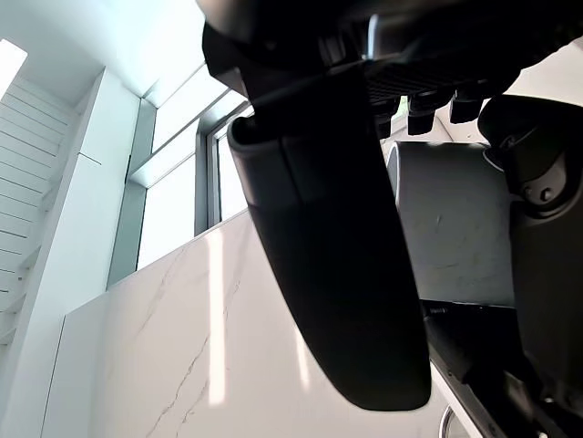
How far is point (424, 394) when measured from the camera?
65 millimetres

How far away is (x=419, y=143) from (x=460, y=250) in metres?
0.05

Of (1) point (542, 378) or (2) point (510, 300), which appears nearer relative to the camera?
(1) point (542, 378)

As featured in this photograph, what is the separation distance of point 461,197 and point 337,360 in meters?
0.07

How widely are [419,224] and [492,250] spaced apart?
3.6cm

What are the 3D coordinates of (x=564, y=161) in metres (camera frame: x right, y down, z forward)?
(0.067, -0.015, 0.069)

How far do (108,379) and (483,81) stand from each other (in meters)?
1.21

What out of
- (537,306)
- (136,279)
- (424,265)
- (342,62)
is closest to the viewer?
(342,62)

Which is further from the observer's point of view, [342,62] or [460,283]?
[460,283]

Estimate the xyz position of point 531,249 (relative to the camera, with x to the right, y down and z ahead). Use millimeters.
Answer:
(62, 7, 73)

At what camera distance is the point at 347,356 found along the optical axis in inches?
2.48

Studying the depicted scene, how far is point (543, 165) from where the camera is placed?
0.07 m

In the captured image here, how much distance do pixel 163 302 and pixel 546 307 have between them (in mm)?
974

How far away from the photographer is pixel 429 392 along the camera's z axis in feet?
0.22

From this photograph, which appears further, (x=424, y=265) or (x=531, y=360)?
(x=424, y=265)

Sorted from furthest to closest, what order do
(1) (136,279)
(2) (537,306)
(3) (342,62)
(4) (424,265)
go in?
(1) (136,279) → (4) (424,265) → (2) (537,306) → (3) (342,62)

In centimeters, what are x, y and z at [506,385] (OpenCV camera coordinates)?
(6.8, 5.3, 9.0)

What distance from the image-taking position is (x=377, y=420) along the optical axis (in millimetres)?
431

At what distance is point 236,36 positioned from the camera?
49 mm

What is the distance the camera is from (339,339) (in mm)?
62

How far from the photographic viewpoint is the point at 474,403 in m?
0.10

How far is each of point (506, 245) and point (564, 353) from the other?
4.8 cm

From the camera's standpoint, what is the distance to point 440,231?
10.8 centimetres
